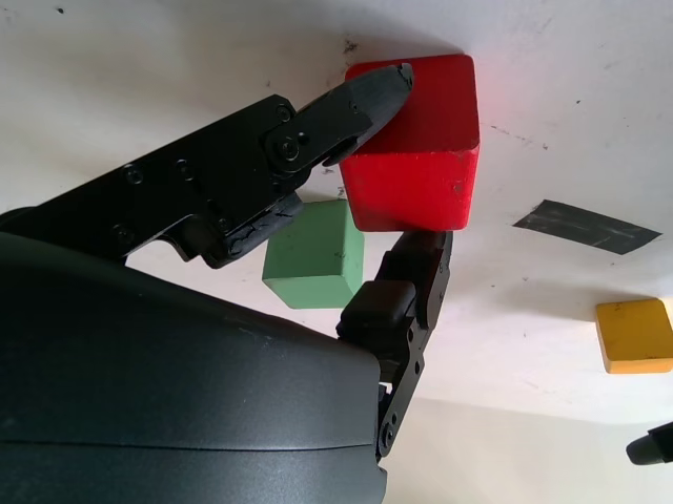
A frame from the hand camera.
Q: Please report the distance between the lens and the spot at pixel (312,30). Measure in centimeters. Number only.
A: 14.8
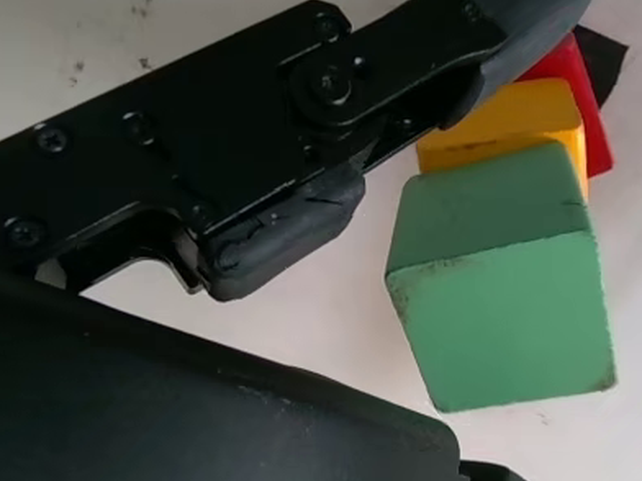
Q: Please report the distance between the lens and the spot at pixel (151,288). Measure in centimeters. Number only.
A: 35.1
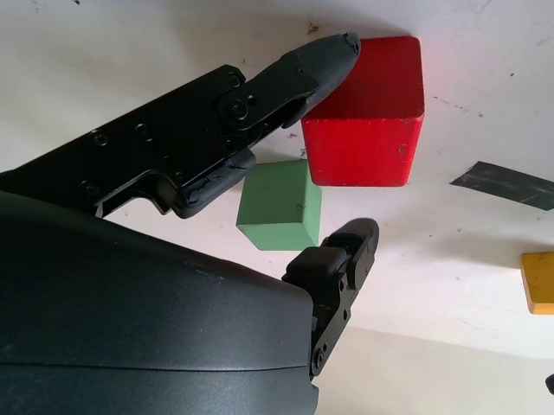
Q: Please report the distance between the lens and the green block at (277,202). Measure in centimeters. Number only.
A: 21.9
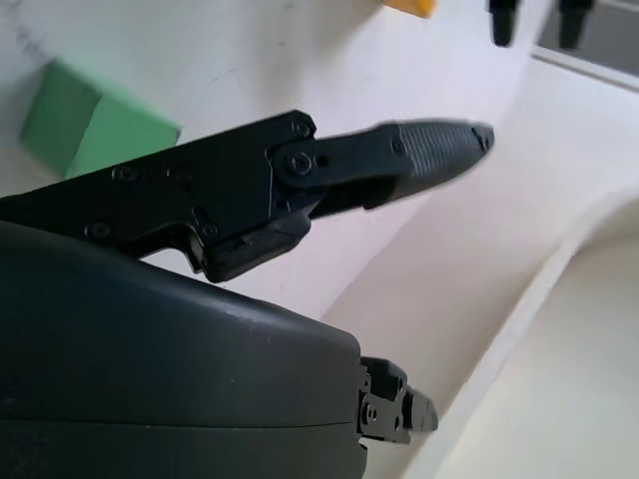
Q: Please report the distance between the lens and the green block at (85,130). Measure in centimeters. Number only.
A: 16.9
